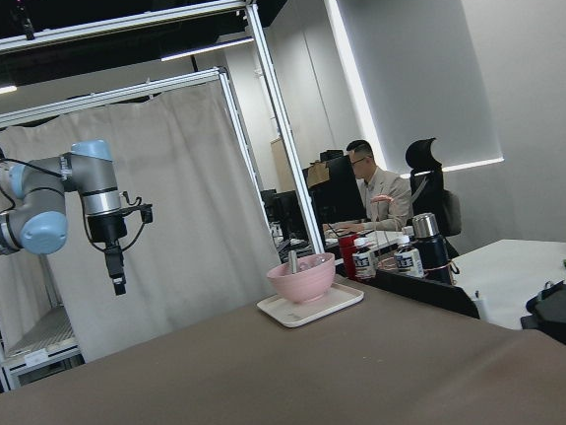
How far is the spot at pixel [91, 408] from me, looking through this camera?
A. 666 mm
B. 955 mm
B
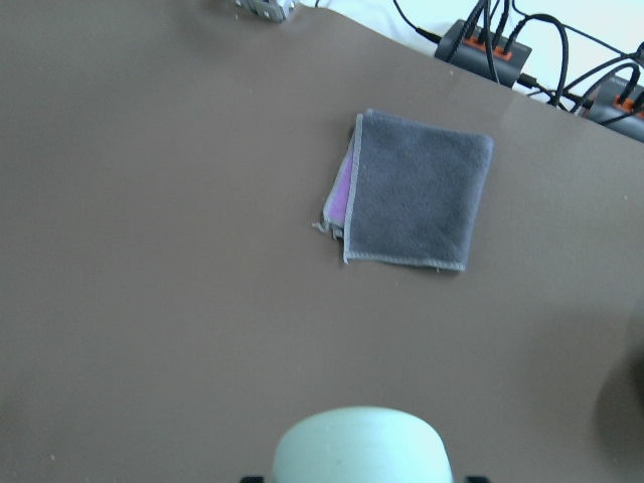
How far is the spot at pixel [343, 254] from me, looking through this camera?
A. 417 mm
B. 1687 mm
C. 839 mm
A
